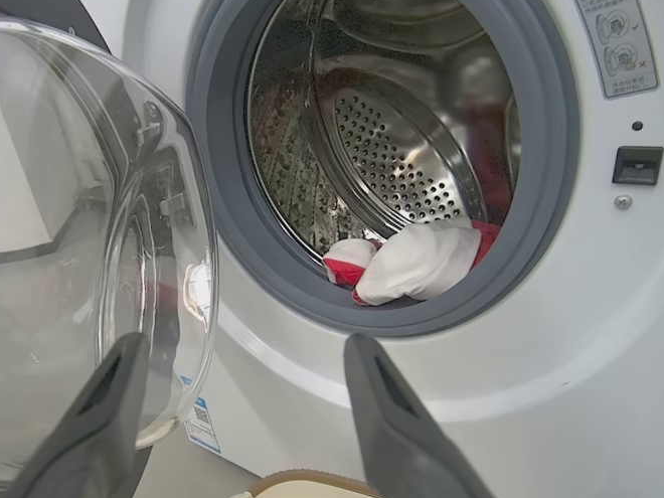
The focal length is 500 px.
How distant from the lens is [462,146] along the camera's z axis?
2.330 ft

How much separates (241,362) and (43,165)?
0.365 m

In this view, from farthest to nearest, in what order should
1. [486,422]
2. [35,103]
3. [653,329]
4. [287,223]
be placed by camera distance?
[287,223] → [486,422] → [653,329] → [35,103]

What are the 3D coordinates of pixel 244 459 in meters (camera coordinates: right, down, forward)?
(-0.116, 0.285, 0.639)

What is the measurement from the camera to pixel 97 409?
74 millimetres

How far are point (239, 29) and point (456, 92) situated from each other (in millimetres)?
338

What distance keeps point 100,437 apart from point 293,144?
633mm

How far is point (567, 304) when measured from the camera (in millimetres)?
367

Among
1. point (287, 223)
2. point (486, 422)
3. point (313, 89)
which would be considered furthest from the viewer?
point (313, 89)

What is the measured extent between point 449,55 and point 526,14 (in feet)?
1.153

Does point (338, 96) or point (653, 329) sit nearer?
point (653, 329)

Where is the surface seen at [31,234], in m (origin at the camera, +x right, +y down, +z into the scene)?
(-0.153, -0.008, 0.226)

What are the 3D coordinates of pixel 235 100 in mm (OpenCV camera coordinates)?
(-96, -149, 485)

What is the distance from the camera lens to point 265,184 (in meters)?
0.553

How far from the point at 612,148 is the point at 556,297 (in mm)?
105

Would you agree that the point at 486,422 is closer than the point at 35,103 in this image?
No

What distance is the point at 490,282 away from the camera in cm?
38.5

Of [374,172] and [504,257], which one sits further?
[374,172]

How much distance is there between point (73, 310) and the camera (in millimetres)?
247

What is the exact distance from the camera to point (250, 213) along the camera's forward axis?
51.5cm

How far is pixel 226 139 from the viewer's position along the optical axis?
0.489 metres

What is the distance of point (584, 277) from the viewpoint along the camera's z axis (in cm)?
35.4

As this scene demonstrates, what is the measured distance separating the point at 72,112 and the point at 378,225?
1.715 ft
